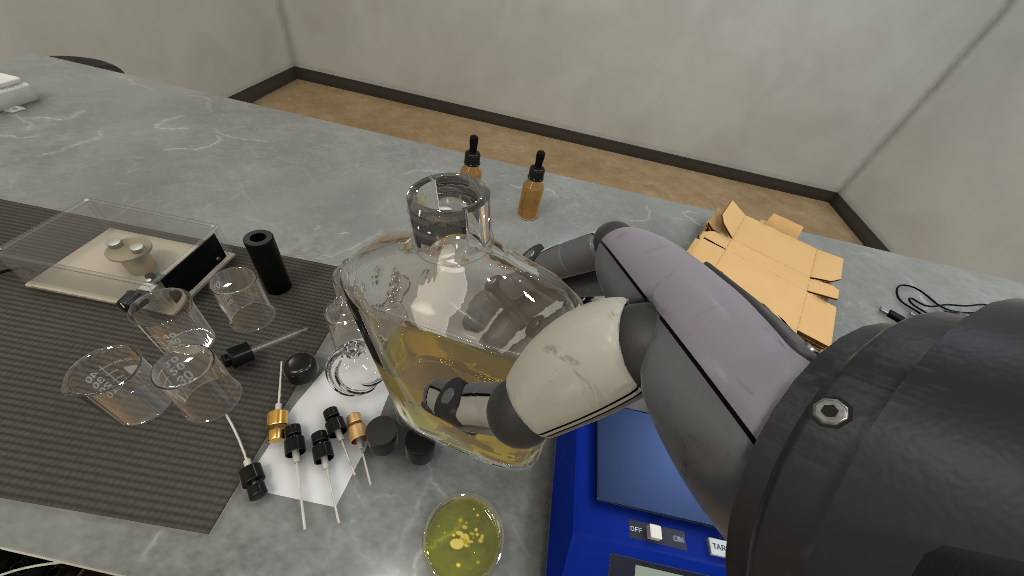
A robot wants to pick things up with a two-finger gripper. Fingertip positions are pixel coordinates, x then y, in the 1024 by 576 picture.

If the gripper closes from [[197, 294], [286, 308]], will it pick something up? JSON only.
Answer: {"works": true}

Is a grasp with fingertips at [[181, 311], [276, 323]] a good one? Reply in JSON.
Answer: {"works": false, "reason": "slips"}

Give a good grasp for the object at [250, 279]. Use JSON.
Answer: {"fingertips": [[206, 292], [280, 309]]}

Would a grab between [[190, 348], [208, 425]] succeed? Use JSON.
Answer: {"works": true}

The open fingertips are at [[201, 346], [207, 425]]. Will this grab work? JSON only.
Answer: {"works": true}

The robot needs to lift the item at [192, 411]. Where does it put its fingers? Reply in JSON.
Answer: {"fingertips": [[154, 413], [243, 381]]}

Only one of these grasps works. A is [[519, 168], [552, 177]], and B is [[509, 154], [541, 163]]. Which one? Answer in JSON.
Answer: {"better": "A", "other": "misses"}

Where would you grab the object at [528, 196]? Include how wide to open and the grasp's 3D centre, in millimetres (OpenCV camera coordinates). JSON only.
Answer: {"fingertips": [[520, 167], [552, 176]], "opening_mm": 50, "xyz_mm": [37, -173, 550]}

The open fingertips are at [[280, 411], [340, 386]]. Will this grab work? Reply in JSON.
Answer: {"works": false, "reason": "misses"}

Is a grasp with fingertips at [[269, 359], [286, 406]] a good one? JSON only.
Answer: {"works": false, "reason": "slips"}

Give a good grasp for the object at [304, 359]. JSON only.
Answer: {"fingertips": [[273, 385], [329, 360]]}

